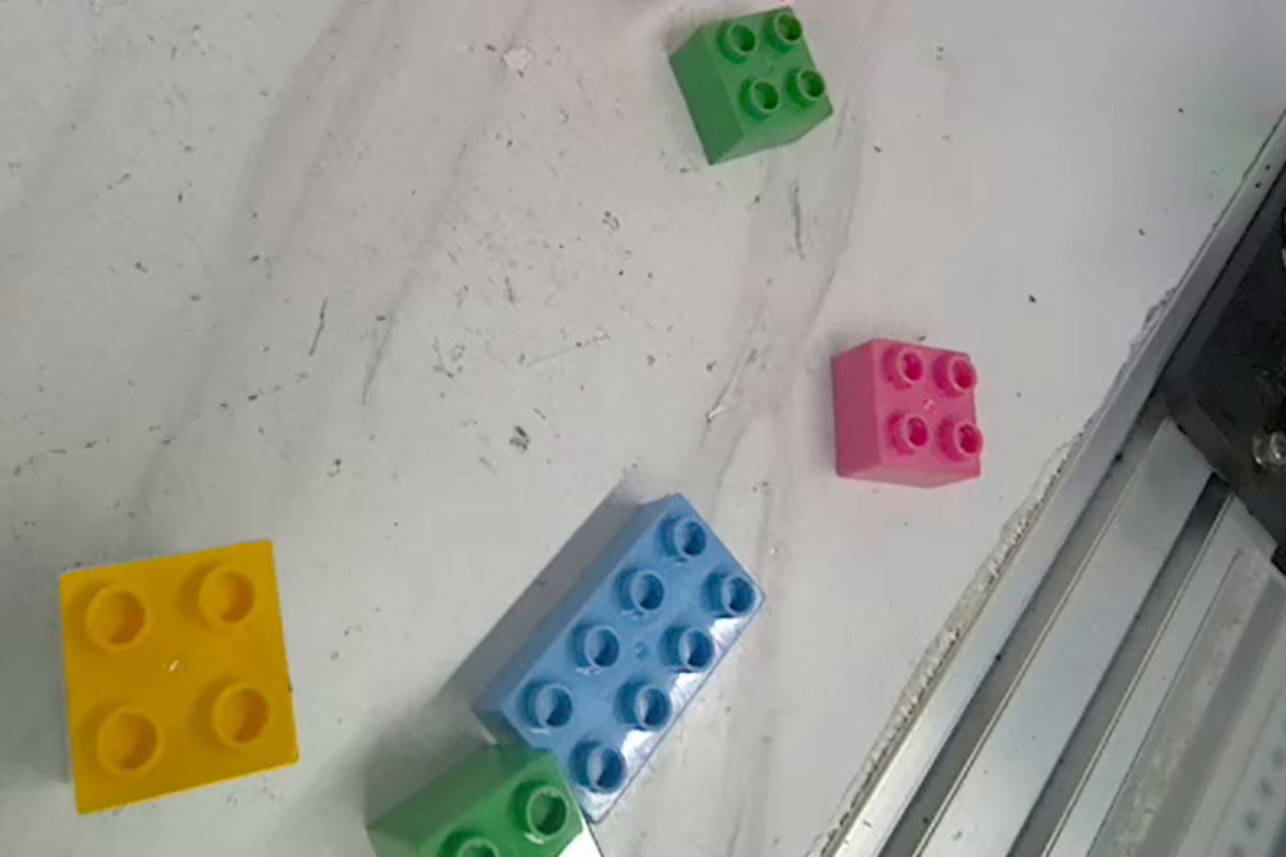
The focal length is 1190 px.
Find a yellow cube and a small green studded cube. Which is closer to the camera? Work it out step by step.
Yellow cube: at (178, 652), depth ≈ 17.3 cm
Small green studded cube: at (744, 68), depth ≈ 31.6 cm
Compare the depths: 17.3 < 31.6
Closer to the camera: yellow cube
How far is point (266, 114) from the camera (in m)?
0.285
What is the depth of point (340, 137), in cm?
29.0
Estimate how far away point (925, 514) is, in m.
0.321
